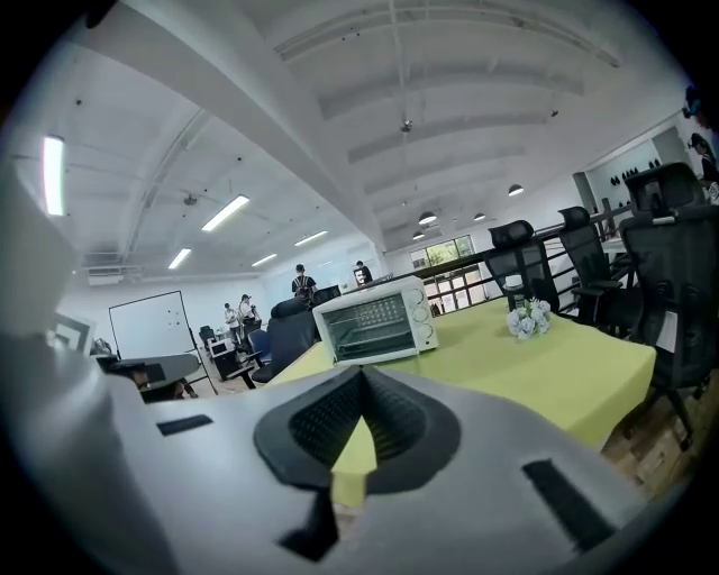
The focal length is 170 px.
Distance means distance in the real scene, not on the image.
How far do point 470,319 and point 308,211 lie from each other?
16.825 ft

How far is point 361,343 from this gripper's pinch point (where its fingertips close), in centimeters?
63.4

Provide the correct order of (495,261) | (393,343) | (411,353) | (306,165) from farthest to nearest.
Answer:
(306,165) → (495,261) → (393,343) → (411,353)

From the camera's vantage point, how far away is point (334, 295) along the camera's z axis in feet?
6.27

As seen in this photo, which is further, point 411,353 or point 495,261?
point 495,261

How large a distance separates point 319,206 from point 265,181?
185.5 cm

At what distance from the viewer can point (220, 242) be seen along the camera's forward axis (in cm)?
425.4

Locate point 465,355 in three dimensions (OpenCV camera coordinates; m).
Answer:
(0.336, 0.236, 0.477)

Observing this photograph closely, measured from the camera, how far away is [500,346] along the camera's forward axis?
43.7 centimetres

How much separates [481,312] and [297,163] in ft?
5.74

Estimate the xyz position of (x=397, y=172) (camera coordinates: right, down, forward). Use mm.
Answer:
(893, -2816, 3843)

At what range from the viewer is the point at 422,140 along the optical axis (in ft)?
9.57

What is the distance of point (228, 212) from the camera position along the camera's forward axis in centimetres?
237.6

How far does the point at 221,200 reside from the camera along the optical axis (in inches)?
114.29

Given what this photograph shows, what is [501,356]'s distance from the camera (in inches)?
15.39

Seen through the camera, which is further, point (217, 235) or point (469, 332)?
point (217, 235)

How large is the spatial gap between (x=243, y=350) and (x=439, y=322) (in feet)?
12.75

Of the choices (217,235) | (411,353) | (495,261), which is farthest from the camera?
(217,235)

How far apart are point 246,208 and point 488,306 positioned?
4897 millimetres

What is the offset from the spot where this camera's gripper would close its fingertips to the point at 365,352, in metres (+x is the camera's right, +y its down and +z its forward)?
(0.023, 0.242, 0.586)

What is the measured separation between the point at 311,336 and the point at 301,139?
1.73 metres

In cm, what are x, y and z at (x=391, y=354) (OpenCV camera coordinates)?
(11.1, 26.9, 60.6)

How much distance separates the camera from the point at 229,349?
108.49 inches

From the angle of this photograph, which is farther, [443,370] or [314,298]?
[314,298]

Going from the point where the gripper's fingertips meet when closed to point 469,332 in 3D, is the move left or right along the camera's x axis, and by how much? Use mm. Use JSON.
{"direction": "right", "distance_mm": 444}

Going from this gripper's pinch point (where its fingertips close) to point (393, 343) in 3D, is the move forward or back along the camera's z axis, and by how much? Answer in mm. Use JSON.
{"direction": "forward", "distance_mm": 567}

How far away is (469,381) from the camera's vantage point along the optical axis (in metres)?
0.36
